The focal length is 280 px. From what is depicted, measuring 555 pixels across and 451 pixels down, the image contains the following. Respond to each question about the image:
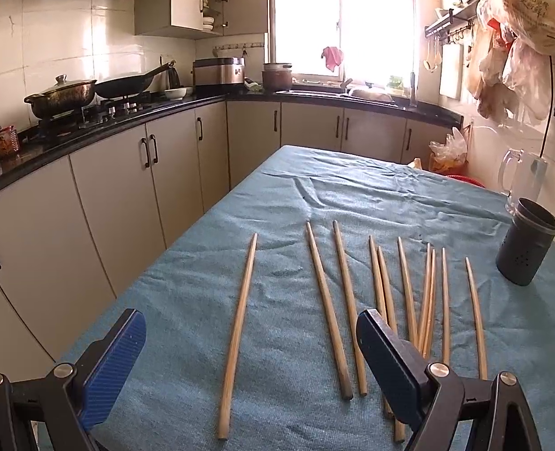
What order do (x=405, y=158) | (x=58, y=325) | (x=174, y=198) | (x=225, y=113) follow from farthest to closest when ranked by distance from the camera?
(x=225, y=113) > (x=405, y=158) > (x=174, y=198) > (x=58, y=325)

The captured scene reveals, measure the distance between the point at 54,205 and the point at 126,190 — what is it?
339 mm

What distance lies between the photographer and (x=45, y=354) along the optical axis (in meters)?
0.603

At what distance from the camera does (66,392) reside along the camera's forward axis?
0.156 feet

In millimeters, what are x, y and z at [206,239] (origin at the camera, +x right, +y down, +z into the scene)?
(-85, 17, 326)

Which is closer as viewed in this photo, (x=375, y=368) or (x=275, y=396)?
(x=375, y=368)

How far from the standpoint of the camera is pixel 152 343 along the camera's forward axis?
19.4cm

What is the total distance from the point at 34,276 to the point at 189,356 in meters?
0.763

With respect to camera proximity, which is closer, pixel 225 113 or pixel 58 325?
pixel 58 325

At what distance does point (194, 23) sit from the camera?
1411mm

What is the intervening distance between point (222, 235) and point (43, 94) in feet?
3.148

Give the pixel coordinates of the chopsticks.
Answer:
[382, 304]

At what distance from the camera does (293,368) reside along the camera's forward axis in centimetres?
18.8

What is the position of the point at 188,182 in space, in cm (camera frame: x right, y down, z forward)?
(-46.2, -22.7, 138.4)

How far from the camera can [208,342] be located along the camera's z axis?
202mm

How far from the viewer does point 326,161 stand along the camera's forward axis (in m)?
0.612

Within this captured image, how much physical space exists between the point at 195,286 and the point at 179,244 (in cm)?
7.6

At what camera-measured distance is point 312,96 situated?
147.8cm
